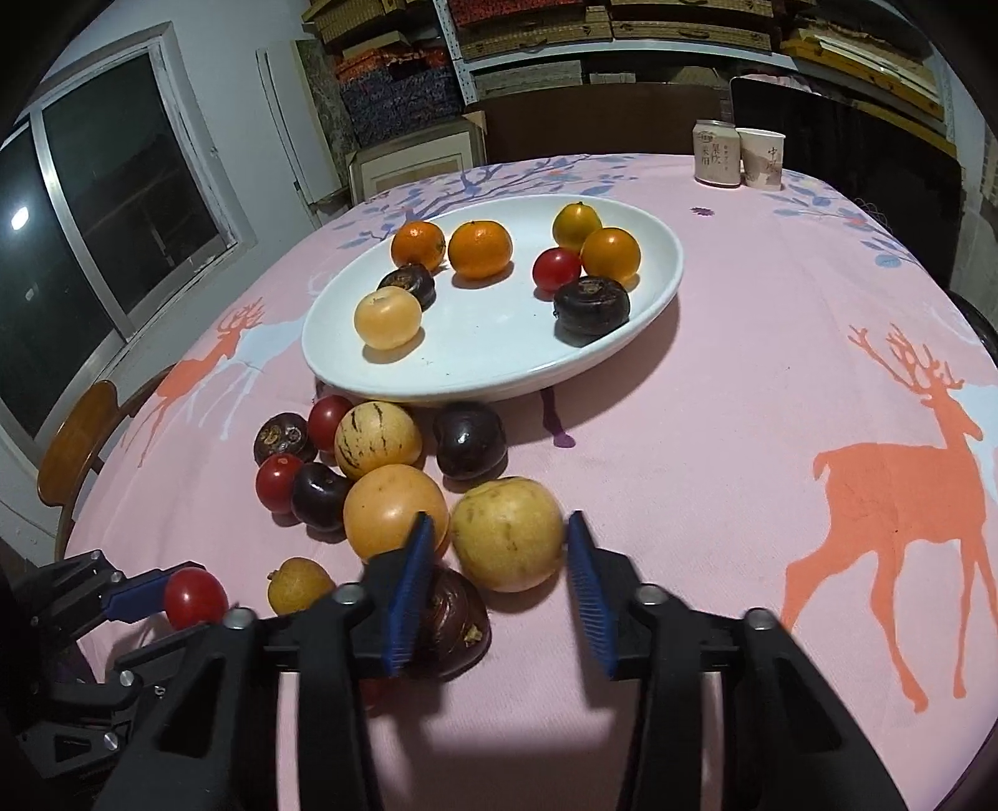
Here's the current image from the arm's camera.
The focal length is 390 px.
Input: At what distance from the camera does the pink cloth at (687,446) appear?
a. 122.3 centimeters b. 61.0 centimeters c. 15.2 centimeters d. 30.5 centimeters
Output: c
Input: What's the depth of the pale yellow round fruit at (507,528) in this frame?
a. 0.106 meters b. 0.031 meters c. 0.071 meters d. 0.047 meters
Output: a
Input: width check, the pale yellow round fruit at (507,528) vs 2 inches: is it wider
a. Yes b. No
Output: b
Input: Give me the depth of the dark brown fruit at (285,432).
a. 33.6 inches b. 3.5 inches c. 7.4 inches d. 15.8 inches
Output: c
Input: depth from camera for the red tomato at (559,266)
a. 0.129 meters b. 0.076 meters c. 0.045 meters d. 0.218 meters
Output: d
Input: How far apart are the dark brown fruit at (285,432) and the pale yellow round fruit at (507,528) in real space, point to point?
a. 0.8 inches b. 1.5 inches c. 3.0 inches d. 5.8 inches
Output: d
